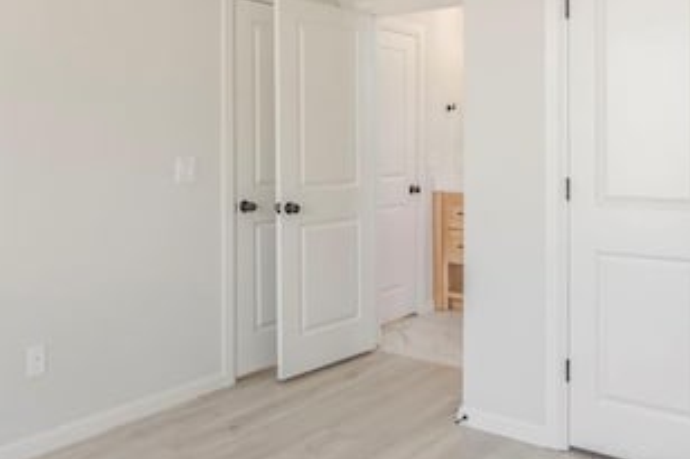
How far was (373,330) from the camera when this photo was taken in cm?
432

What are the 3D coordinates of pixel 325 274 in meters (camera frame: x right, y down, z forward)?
(-0.11, 0.24, 3.95)

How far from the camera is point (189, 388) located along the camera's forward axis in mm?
3518

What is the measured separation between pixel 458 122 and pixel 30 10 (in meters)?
3.46

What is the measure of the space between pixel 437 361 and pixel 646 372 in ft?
4.99

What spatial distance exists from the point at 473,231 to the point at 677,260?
82 cm

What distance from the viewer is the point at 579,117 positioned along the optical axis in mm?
2773

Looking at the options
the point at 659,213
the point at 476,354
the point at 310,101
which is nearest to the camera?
the point at 659,213

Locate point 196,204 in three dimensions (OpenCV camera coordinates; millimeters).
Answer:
(-743, -131, 3464)

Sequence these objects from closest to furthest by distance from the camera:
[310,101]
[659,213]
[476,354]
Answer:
1. [659,213]
2. [476,354]
3. [310,101]

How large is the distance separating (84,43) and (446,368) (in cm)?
254

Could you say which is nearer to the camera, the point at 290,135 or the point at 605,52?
the point at 605,52

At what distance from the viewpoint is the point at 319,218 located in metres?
3.88

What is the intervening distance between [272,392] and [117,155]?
142 centimetres

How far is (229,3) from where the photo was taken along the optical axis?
11.5ft

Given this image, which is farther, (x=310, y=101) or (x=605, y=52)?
(x=310, y=101)

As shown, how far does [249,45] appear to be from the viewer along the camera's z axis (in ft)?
12.0

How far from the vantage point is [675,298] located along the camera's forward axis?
8.71ft

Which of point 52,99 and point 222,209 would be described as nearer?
point 52,99

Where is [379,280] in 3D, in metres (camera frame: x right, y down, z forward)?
(0.24, 0.34, 4.89)

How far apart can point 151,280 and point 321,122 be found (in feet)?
4.14

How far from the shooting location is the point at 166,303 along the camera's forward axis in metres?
3.38

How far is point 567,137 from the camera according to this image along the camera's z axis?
2809 mm
